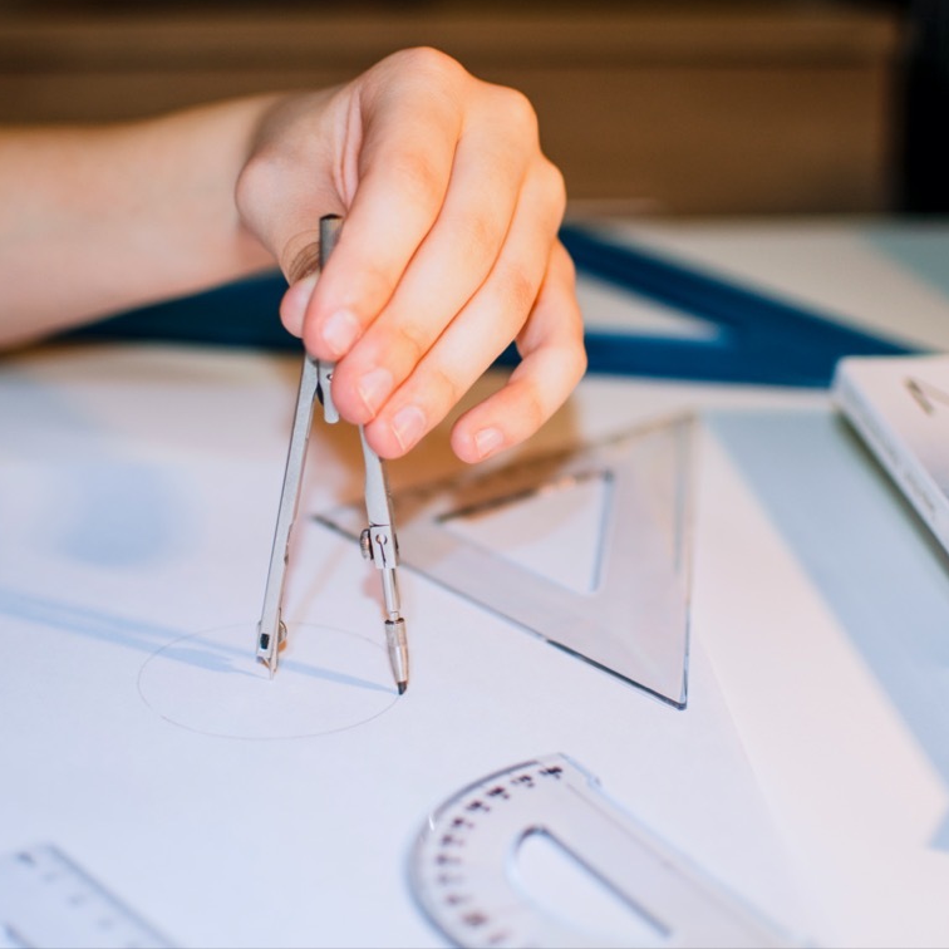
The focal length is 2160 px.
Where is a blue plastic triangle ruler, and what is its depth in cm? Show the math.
Location: (609, 353)
Endpoints: (67, 334), (904, 347)
Size in pixels = √((904 − 67)² + (347 − 334)²) = 837 px
Actual size ≈ 29.7 cm
Distance = focal length × actual size / size in pixels = 2160 × 29.7 / 837 = 76.6 cm
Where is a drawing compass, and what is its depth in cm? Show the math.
Location: (374, 500)
Endpoints: (320, 220), (402, 691)
Size in pixels = √((402 − 320)² + (691 − 220)²) = 478 px
Actual size ≈ 11.7 cm
Distance = focal length × actual size / size in pixels = 2160 × 11.7 / 478 = 52.9 cm
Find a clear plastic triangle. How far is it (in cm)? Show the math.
Location: (569, 546)
Endpoints: (319, 516), (689, 576)
Size in pixels = √((689 − 319)² + (576 − 516)²) = 375 px
Actual size ≈ 10.5 cm
Distance = focal length × actual size / size in pixels = 2160 × 10.5 / 375 = 60.5 cm
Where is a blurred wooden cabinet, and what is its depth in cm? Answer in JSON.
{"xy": [573, 70], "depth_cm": 125.1}
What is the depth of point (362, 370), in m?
0.50
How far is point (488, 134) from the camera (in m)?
0.58
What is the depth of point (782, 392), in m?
0.71
